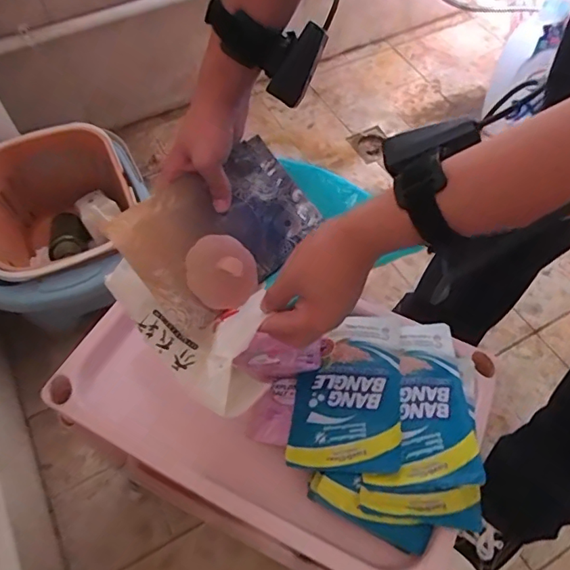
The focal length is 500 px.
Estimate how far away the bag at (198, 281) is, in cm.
50.9
